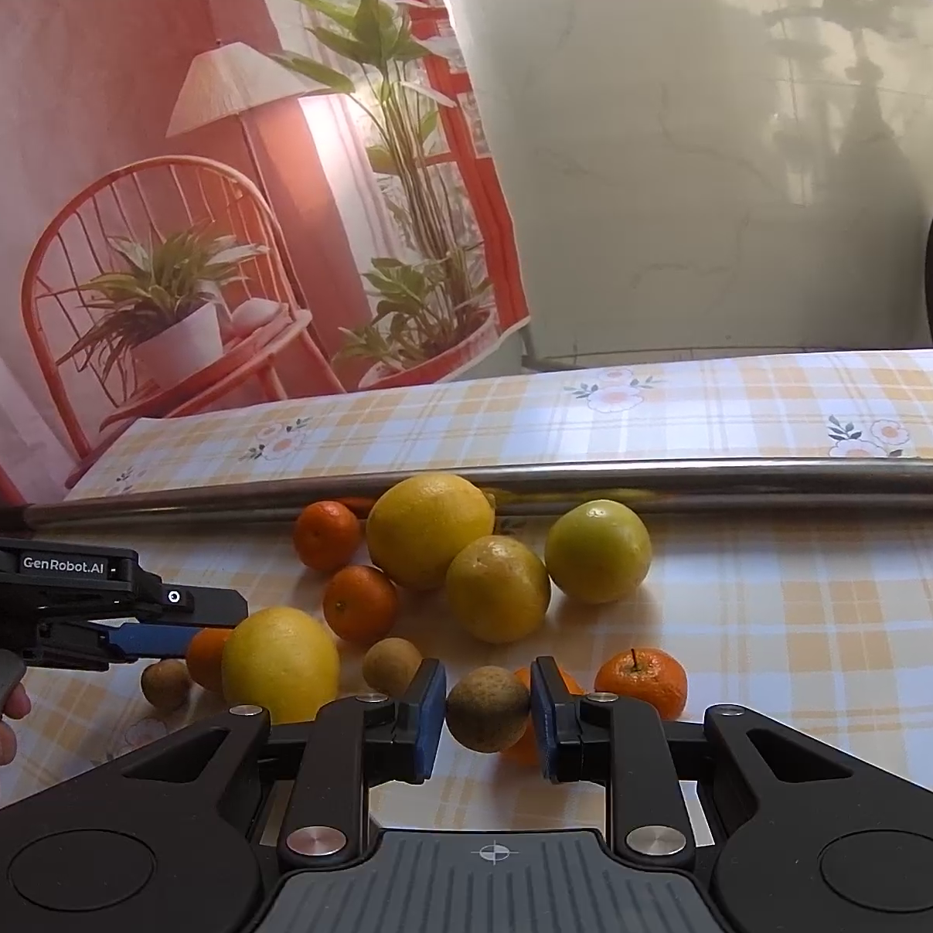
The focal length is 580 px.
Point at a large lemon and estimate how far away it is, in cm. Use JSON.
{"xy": [426, 517], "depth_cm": 26.7}
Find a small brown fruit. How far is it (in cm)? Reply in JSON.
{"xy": [485, 706], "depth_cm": 12.7}
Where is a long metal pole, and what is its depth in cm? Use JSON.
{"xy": [649, 486], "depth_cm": 28.0}
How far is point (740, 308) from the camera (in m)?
1.214
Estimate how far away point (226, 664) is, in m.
0.228
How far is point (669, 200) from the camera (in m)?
1.076
